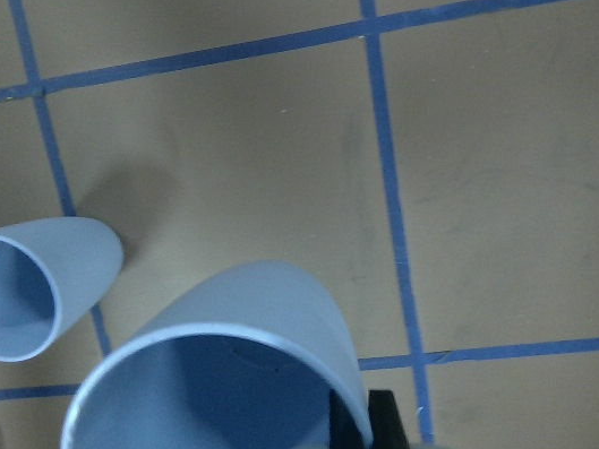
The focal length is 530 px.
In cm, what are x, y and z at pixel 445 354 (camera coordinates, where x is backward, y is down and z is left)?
(-38.0, 9.6, -10.7)

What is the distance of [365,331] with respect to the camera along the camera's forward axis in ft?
1.266

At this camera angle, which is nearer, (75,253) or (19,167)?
(75,253)

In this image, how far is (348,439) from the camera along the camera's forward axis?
0.127 metres

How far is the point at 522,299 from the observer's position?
14.22 inches

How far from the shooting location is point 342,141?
0.357 meters

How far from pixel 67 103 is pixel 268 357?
26.0 cm

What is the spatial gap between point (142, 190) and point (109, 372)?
266 millimetres

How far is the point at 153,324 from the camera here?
0.137m

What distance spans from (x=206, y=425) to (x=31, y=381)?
1.068 feet

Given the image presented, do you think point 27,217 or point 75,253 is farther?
point 27,217

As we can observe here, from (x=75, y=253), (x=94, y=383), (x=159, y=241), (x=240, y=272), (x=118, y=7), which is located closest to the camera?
(x=94, y=383)

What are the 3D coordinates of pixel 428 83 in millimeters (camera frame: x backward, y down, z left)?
(-339, -92, -84)

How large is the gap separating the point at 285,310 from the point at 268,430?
67 millimetres

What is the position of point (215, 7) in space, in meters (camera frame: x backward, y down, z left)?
(-0.349, -0.142, 0.055)

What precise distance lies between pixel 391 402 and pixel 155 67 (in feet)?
0.973

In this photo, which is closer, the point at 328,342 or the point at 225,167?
the point at 328,342

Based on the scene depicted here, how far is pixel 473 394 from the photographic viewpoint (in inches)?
15.10

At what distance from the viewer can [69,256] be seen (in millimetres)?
330

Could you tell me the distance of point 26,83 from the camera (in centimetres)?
38.3

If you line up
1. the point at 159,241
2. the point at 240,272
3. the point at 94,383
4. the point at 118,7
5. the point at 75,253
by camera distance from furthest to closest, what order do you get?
1. the point at 159,241
2. the point at 118,7
3. the point at 75,253
4. the point at 240,272
5. the point at 94,383

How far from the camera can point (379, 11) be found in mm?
334

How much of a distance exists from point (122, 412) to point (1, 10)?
1.087ft
